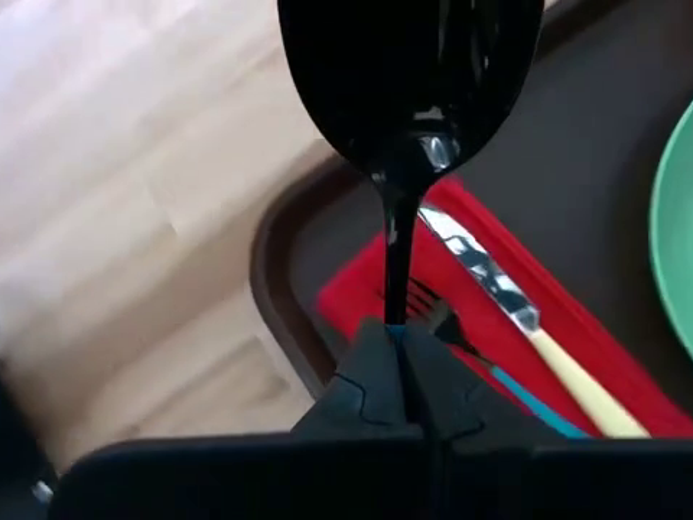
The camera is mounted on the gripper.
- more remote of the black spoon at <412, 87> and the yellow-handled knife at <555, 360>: The yellow-handled knife
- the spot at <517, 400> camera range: 289 mm
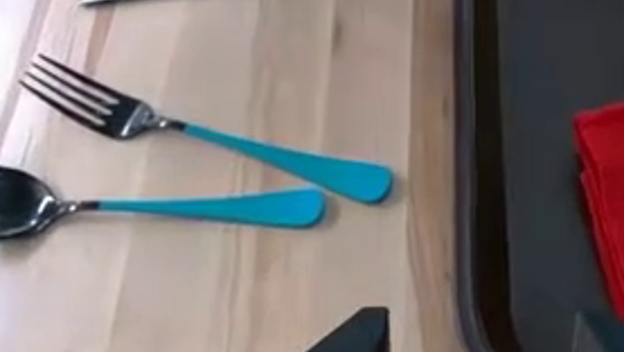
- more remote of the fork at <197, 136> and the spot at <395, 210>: The fork at <197, 136>
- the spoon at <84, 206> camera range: 375 mm
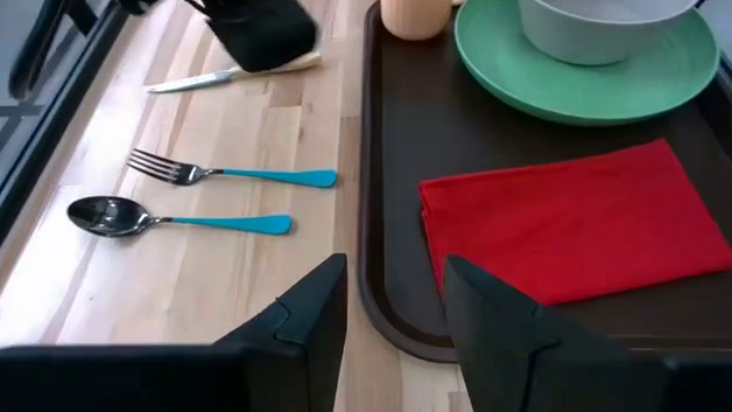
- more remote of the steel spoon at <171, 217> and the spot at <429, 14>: The spot at <429, 14>
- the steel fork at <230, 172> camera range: 371 mm
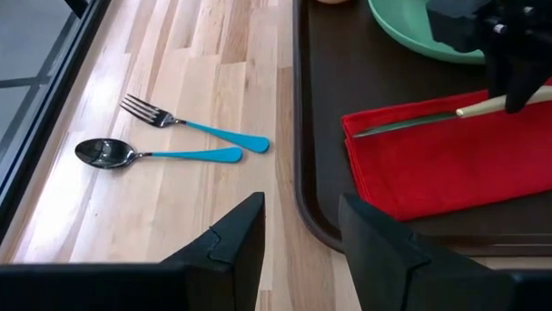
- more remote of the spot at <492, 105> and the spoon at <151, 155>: The spoon at <151, 155>
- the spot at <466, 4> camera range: 210 mm
